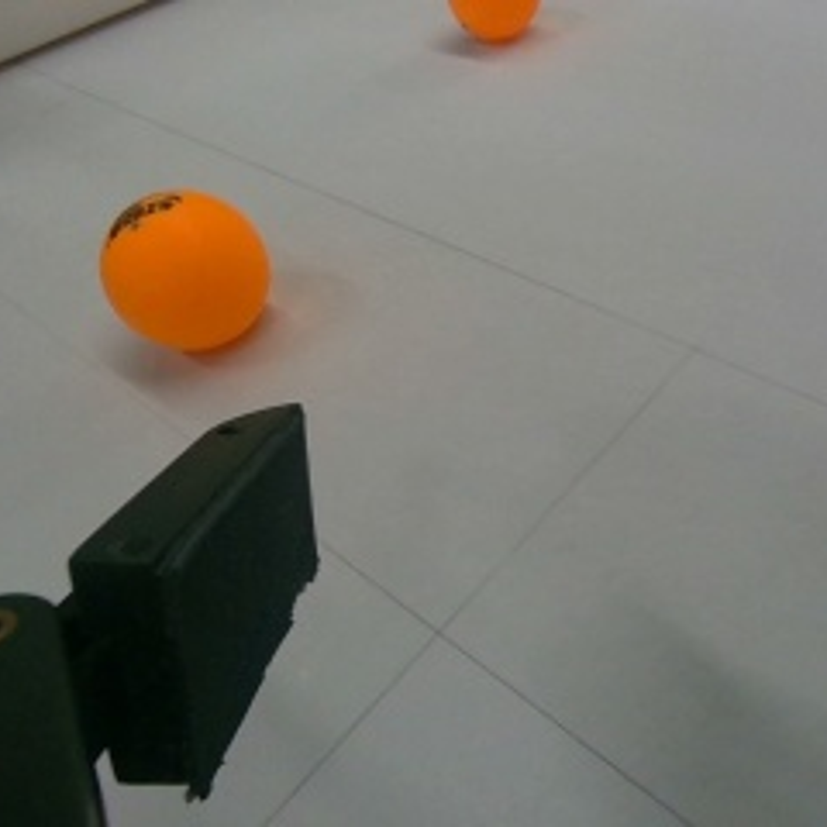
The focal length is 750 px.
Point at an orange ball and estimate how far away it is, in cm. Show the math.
Pixel: (184, 256)
Edges: (184, 191), (184, 349)
Span in pixels = 349 - 191 = 158 px
Actual span: about 3.8 cm
Distance = focal length * actual span / span in pixels = 750 * 3.8 / 158 = 18.0 cm
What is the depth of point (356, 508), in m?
0.160
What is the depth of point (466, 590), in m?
0.144
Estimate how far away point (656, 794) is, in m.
0.117
